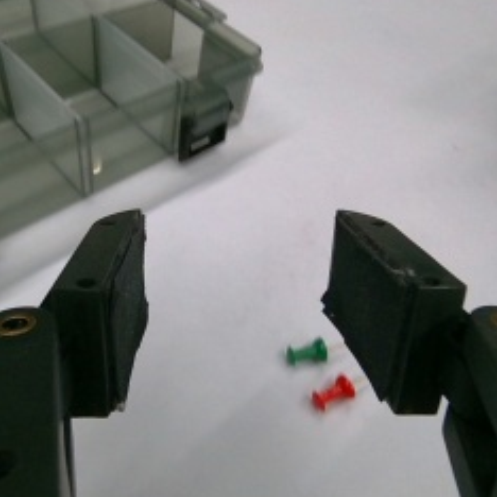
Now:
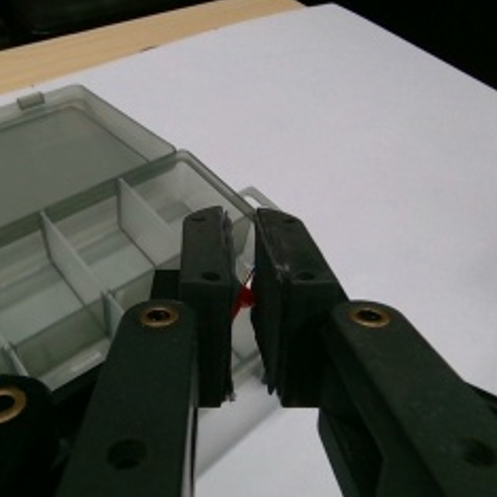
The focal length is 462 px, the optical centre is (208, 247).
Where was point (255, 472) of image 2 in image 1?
[163, 234]
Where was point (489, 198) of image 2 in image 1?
[443, 38]
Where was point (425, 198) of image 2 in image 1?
[376, 33]
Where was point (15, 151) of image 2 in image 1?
out of view
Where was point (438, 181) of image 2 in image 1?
[391, 21]
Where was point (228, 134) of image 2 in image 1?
out of view
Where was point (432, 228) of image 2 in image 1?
[380, 56]
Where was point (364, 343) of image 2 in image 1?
on the gripper
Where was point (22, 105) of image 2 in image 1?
out of view
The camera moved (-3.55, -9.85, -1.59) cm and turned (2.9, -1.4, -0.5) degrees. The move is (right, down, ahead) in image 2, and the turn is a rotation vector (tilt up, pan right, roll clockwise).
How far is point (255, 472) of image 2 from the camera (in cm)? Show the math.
Same point in image 1: (163, 234)
Lens distortion: small
Corrected for the turn = (163, 234) rotated by (-2.9, 1.4, 0.5) degrees = (174, 257)
Parallax in y = 257 - 472 = -215 px
Pixels from centre = 257 - 247 = 10 px
Depth = (focal length * move down - pixels from centre * move ahead) / parallax = (462 * (-9.85) - 10 * (-1.59)) / (-215) = (-4550.7 - (-15.9)) / (-215) = -4534.8 / (-215) = 21.1 cm
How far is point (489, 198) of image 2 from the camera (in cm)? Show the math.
Same point in image 1: (443, 38)
Lens distortion: small
Corrected for the turn = (443, 38) rotated by (-2.9, 1.4, 0.5) degrees = (454, 65)
Parallax in y = 65 - 198 = -133 px
Pixels from centre = 65 - 247 = -182 px
Depth = (focal length * move down - pixels from centre * move ahead) / parallax = (462 * (-9.85) - (-182) * (-1.59)) / (-133) = (-4550.7 - 289.38) / (-133) = -4840.08 / (-133) = 36.4 cm
